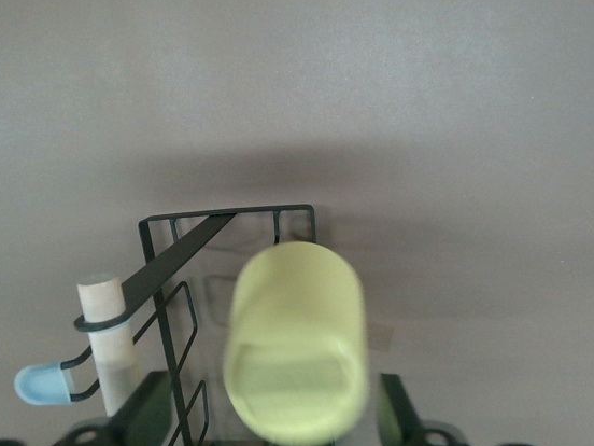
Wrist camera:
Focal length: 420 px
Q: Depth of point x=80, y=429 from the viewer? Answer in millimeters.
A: The depth is 114 millimeters.
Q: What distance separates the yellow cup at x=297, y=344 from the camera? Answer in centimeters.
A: Approximately 17.5 centimeters.
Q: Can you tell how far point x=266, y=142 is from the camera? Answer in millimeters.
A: Close to 298 millimeters.
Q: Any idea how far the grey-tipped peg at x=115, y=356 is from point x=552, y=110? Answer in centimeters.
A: Somewhere around 29.3 centimeters.
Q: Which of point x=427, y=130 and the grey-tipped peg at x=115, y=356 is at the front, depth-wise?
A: It looks like the grey-tipped peg at x=115, y=356 is nearer.
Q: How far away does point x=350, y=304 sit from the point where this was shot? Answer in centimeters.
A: Roughly 20.5 centimeters.
